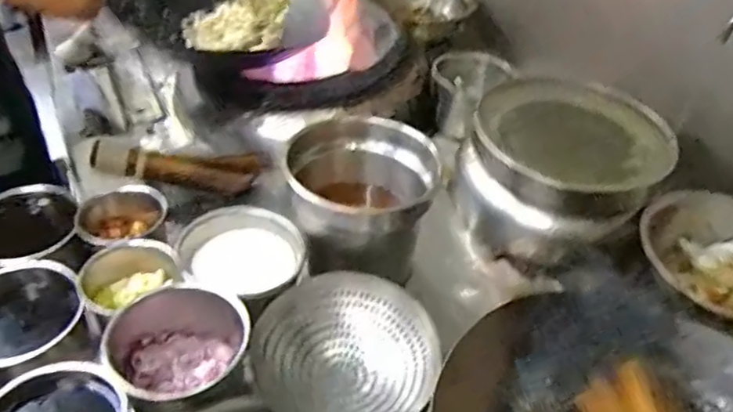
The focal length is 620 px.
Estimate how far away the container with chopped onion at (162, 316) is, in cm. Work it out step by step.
Opposite edges: (101, 341), (248, 340)
Actual size parallel to the image plane ≈ 18.0 cm
Size in pixels = sqrt((248 - 101)^2 + (341 - 340)^2) = 147 px
Distance = focal length * actual size / size in pixels = 620 * 18.0 / 147 = 75.9 cm
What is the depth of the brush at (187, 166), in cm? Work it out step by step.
Opposite edges: (88, 158), (257, 176)
Actual size parallel to the image plane ≈ 31.1 cm
Size in pixels = sqrt((257 - 88)^2 + (176 - 158)^2) = 170 px
Distance = focal length * actual size / size in pixels = 620 * 31.1 / 170 = 113.4 cm
